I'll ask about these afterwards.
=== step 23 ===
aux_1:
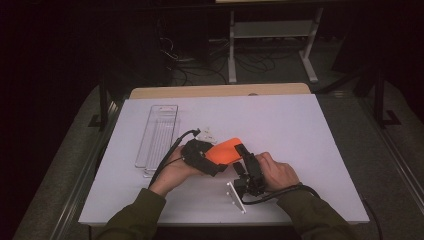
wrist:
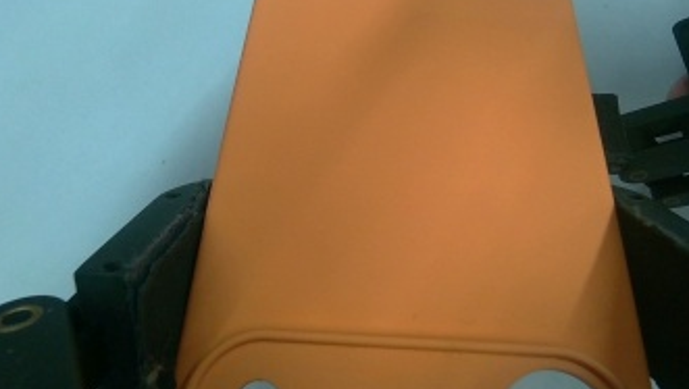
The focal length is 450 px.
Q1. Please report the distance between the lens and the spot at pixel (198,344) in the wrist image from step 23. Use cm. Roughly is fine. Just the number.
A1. 8

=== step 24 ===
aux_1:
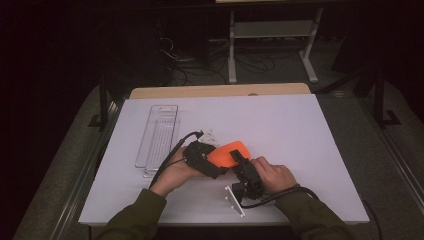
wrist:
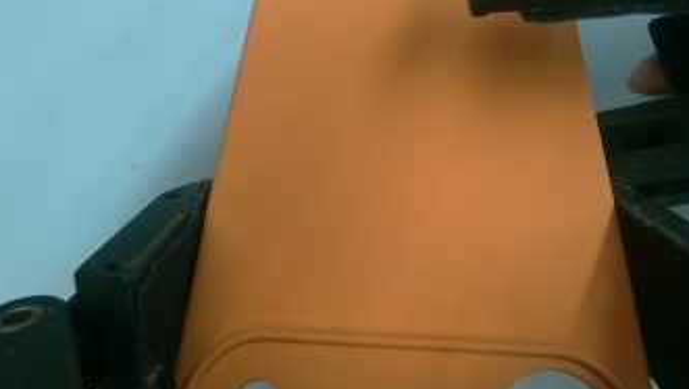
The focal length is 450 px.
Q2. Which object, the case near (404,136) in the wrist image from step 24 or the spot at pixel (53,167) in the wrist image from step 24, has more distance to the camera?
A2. spot at pixel (53,167) in the wrist image from step 24

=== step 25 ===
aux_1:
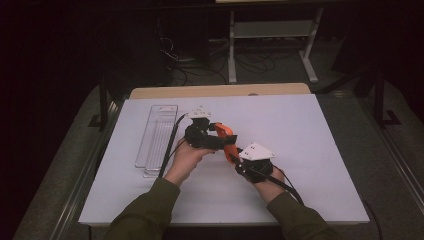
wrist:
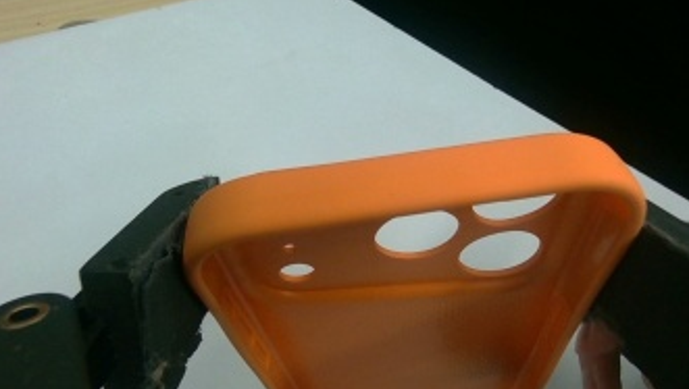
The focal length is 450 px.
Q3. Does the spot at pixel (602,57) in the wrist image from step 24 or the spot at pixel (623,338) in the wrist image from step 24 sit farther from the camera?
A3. spot at pixel (602,57) in the wrist image from step 24

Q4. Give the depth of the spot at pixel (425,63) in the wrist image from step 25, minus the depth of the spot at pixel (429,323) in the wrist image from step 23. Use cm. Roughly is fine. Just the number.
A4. 35

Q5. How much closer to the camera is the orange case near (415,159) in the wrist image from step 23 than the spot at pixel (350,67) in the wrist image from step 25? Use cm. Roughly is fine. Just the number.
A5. 30

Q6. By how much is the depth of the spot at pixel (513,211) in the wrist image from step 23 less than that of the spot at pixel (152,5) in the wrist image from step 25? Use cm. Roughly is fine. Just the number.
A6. 32

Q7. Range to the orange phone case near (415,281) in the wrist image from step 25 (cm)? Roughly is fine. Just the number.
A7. 9

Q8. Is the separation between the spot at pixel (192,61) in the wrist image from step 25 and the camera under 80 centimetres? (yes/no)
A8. Yes

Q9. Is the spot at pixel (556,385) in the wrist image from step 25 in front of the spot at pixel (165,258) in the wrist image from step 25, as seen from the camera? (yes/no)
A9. No

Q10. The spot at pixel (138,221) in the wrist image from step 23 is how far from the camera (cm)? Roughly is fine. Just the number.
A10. 8

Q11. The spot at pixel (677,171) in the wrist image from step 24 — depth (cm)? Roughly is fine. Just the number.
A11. 11

